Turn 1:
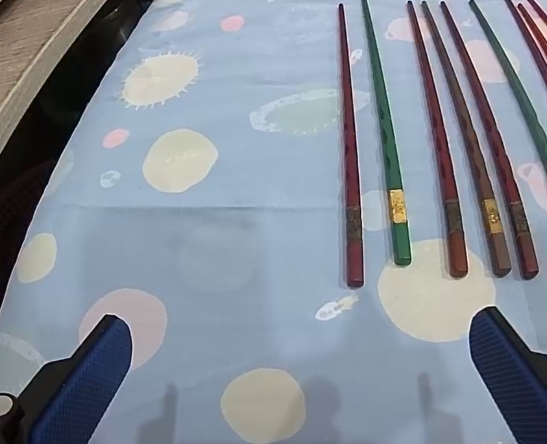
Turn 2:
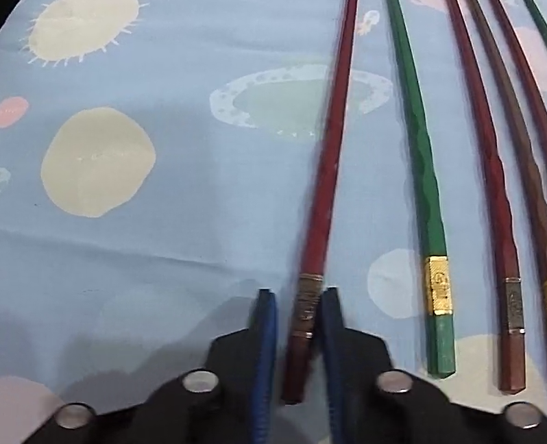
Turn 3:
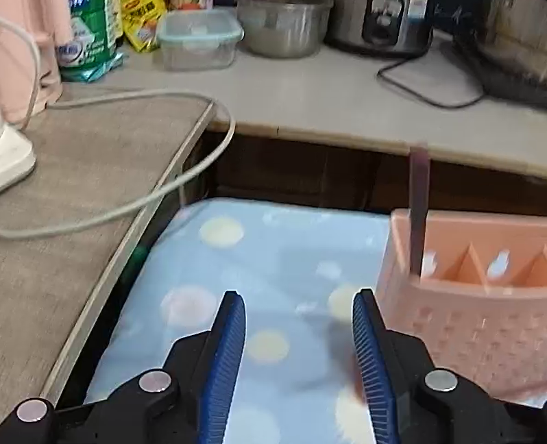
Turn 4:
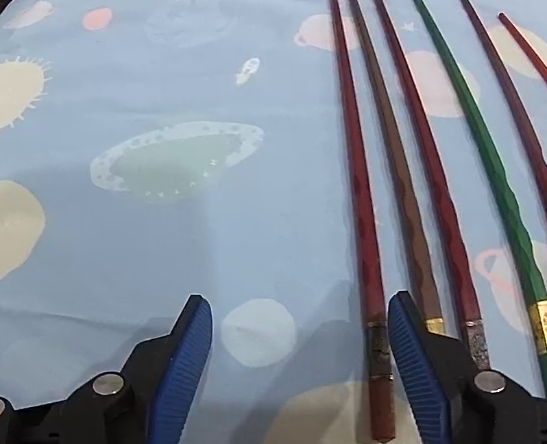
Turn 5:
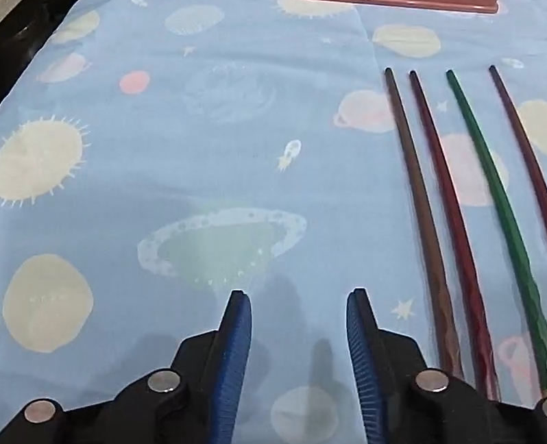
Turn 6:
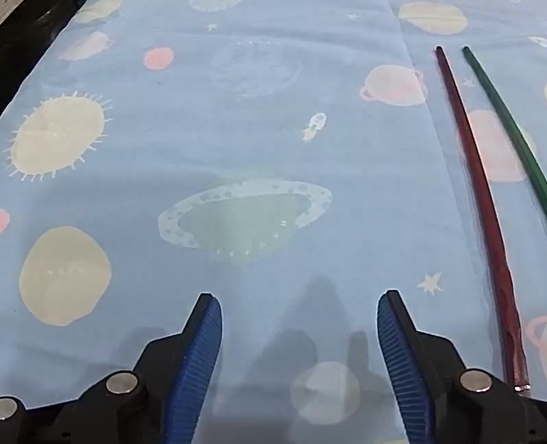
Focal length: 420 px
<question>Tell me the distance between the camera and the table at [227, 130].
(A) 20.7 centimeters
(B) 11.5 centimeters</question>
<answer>A</answer>
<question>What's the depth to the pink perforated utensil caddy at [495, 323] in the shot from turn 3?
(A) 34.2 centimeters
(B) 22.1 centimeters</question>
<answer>B</answer>
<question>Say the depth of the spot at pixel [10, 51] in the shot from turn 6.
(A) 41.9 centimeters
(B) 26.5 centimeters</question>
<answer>A</answer>
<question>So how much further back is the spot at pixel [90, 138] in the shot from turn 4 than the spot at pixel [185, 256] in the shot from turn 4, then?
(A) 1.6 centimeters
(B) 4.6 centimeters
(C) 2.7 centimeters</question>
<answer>C</answer>
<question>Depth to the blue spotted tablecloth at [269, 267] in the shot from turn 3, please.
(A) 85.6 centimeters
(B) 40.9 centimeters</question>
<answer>B</answer>
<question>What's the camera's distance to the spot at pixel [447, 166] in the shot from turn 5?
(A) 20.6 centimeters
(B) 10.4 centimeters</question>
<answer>A</answer>
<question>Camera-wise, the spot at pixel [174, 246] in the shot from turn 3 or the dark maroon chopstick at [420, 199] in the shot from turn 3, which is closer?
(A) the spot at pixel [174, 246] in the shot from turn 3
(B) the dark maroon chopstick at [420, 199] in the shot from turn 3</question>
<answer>B</answer>
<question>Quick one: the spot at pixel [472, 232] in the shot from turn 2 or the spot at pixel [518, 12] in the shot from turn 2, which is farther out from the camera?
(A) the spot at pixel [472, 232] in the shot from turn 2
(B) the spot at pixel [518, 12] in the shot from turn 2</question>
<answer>B</answer>
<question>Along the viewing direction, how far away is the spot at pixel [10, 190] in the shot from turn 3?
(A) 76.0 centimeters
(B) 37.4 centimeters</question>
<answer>B</answer>
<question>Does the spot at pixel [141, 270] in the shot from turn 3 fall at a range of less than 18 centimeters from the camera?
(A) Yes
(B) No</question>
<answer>B</answer>
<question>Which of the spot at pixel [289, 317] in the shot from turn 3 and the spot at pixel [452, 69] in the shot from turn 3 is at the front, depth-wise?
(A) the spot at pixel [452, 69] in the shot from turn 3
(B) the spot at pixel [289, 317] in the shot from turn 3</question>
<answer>B</answer>
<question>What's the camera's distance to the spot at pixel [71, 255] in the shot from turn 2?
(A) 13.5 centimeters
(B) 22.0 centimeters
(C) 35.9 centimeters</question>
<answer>A</answer>
